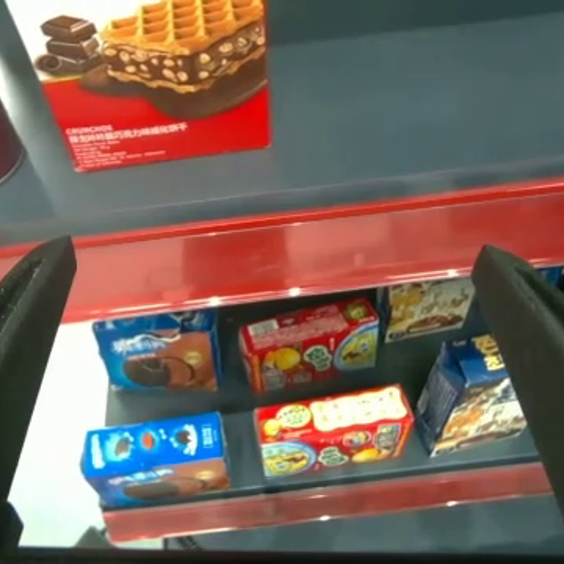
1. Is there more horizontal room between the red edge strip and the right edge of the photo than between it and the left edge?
no
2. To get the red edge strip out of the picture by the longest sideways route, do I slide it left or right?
left
